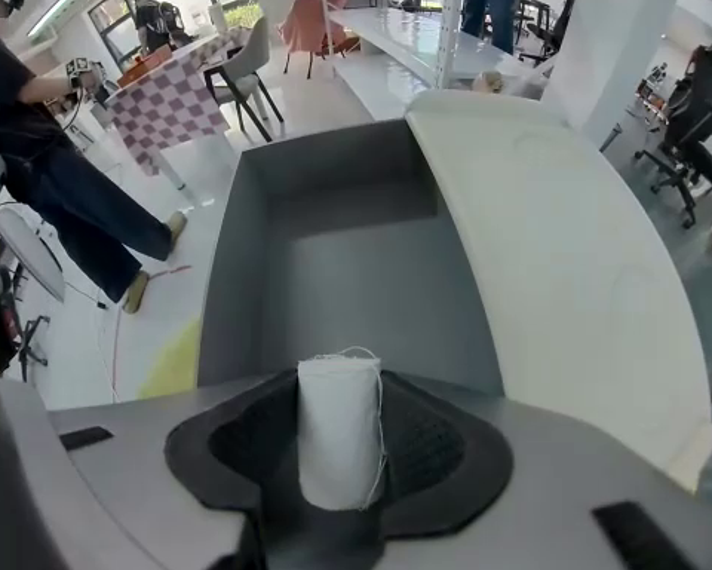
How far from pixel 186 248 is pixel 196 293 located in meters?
0.319

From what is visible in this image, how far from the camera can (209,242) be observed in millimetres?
1073

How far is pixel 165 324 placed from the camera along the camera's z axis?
2.986ft

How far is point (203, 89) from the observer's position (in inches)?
26.34

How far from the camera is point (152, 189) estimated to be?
1303mm

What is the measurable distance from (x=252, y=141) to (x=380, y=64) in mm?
1428

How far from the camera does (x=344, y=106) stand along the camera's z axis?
5.014 feet

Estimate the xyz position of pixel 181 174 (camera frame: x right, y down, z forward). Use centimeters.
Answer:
(-135.9, -85.0, 133.1)

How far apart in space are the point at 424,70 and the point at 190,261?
1.378m

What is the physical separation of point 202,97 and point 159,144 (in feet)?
1.551

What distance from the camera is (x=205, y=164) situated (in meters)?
1.348

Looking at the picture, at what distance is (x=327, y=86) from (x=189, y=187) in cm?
163.4

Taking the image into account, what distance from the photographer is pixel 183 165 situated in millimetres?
1375

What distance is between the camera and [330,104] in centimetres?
155.6

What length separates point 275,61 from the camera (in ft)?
7.463

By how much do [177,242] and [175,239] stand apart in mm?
20

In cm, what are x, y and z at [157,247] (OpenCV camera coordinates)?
(-104.7, -18.3, 92.3)

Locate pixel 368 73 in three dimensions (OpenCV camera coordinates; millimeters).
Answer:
(148, -1821, 1472)
